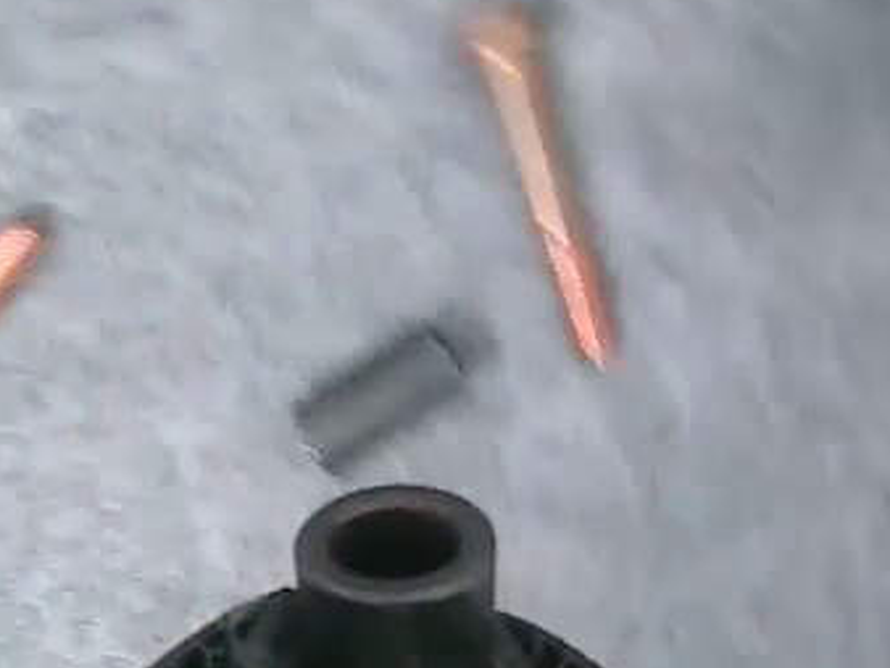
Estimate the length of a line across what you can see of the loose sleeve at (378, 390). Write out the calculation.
Real size ≈ 1.7 cm
Opposite edges: (358, 359), (404, 429)
Size in the image = √((404 - 358)² + (429 - 359)²) = 84 px
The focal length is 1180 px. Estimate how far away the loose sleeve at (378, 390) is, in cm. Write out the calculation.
Distance from the camera = focal length · real size / size in the image = 1180 · 1.7 / 84 = 23.9 cm
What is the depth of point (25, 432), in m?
0.254
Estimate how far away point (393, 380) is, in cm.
23.8
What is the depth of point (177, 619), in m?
0.263
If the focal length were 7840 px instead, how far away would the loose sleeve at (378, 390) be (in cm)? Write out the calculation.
Distance from the camera = focal length · real size / size in the image = 7840 · 1.7 / 84 = 158.7 cm
